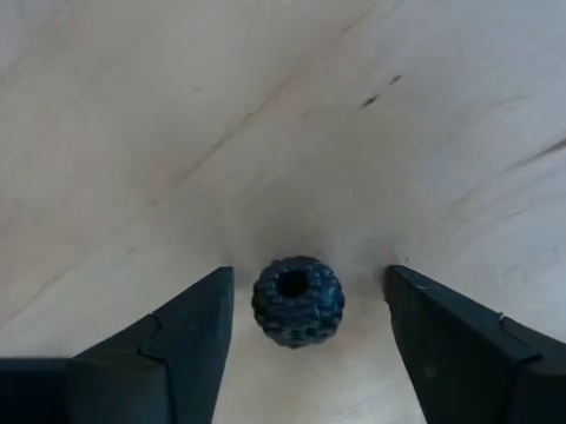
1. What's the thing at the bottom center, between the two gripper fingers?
small dark bumpy round object
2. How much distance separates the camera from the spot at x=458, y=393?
7.1 cm
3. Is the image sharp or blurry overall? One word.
Blurry
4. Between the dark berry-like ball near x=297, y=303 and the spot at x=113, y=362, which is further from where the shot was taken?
The dark berry-like ball near x=297, y=303
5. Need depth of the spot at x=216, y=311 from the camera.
8.9 cm
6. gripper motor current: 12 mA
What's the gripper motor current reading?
The gripper motor current is 12 mA.
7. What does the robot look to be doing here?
It seems to be lining up its gripper to pick up a small object.
